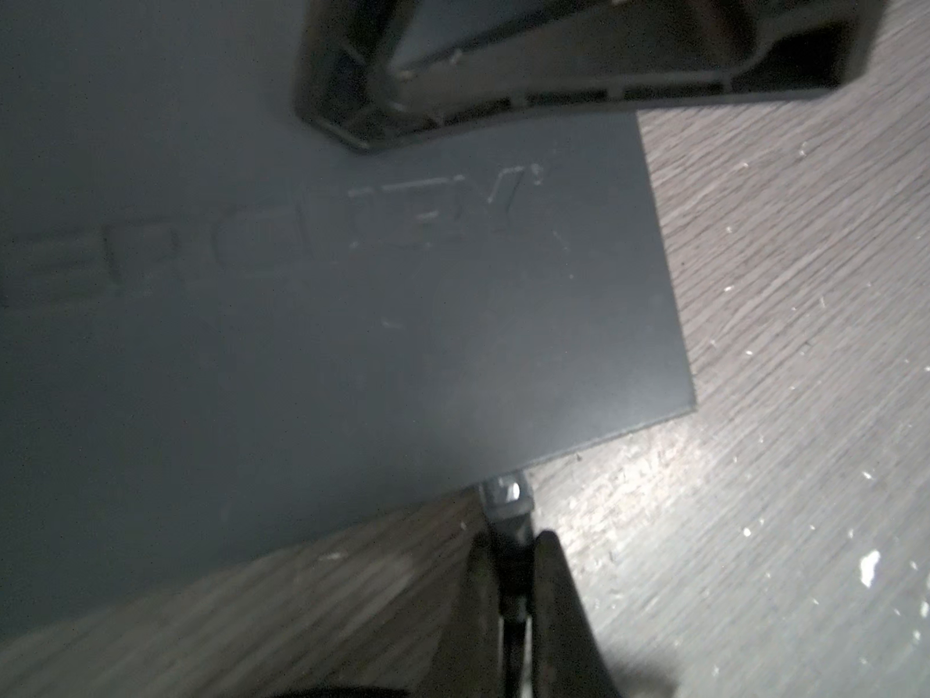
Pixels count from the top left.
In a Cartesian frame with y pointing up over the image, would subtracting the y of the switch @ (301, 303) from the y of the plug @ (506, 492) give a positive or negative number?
negative
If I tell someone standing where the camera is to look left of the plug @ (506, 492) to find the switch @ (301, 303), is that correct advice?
yes
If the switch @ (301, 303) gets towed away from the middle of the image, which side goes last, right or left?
right
